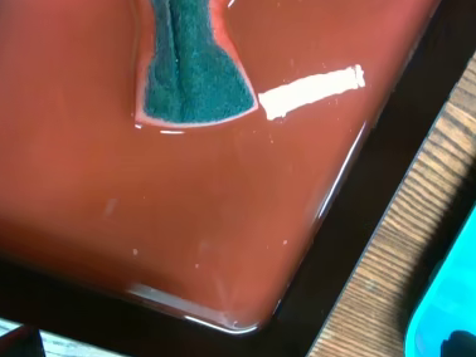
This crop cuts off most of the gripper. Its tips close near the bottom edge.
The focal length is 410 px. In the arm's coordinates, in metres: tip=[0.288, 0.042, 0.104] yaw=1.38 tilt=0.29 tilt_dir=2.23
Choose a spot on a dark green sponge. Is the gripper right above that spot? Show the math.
Dark green sponge: pixel (198, 91)
Where the gripper would land: (197, 220)
Offset right in the image ≈ -0.001 m
Offset up in the image ≈ 0.060 m
Image right, in the arm's axes = (cos(yaw), sin(yaw)) = (cos(1.38), sin(1.38)) = (0.190, 0.982)
Image up, in the arm's axes = (-sin(yaw), cos(yaw)) = (-0.982, 0.190)
Move = offset right * image right + offset up * image up = -0.001 * (0.190, 0.982) + 0.060 * (-0.982, 0.190) = (-0.059, 0.010) m
New position = tip + move = (0.288, 0.042) + (-0.059, 0.010) = (0.229, 0.052) m
Distance to move = sqrt((-0.059)^2 + 0.010^2) = 0.060 m
Lined up (within 0.02 m)? 0.060 >= 0.02, so no
